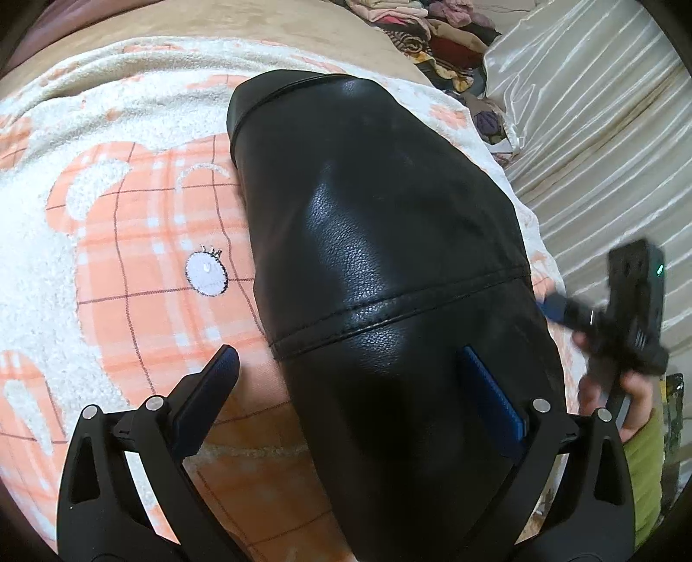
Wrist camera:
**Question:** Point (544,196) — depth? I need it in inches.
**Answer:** 45 inches.

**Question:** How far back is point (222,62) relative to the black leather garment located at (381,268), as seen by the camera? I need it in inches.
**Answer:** 5 inches.

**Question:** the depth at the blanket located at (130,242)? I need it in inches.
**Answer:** 5 inches.

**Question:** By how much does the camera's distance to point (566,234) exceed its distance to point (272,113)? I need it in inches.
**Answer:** 38 inches.

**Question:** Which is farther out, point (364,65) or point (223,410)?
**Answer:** Point (364,65).

